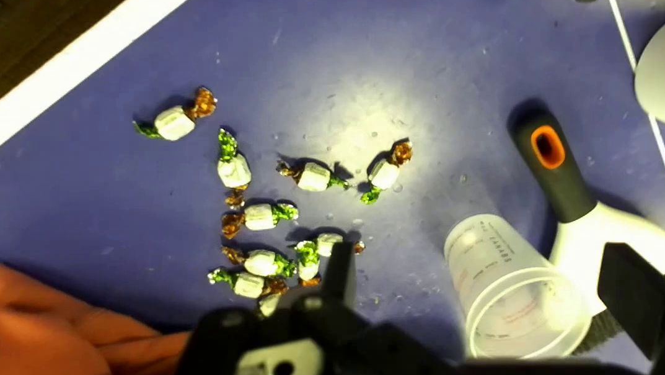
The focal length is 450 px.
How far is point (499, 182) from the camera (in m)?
0.395
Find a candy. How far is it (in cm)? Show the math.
Pixel: (173, 123)
Opposite edges: (145, 135), (216, 99)
Size in the image = √((216 - 145)² + (135 - 99)²) = 80 px
Physical size ≈ 5.4 cm
Distance from the camera = focal length · physical size / size in the image = 450 · 5.4 / 80 = 30.4 cm
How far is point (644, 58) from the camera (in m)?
0.359
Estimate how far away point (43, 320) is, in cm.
33.2
